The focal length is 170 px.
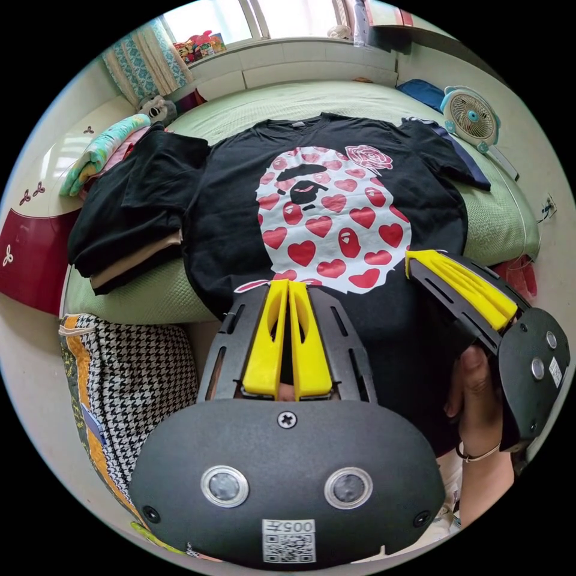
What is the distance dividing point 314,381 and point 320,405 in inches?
0.56

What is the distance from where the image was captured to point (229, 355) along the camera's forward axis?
0.071m

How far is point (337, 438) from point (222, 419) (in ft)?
0.127

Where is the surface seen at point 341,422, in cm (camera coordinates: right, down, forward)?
(1.7, 4.4, 4.5)

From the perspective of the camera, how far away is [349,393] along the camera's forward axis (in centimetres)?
5.9

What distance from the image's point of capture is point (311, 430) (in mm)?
43

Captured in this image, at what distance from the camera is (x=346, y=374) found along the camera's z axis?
0.066m

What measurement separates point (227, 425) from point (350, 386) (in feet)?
0.164

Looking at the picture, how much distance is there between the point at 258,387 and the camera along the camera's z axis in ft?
0.200

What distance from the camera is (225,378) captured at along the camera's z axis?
0.205ft

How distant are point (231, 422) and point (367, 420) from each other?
4.6 centimetres

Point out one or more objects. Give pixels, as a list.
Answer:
- houndstooth bag (132,383)
- green bed (161,294)
- black t-shirt (227,198)

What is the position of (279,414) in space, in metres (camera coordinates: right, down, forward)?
(-0.004, 0.041, 0.048)

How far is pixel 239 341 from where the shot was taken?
0.077m

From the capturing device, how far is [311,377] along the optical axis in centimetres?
6.6
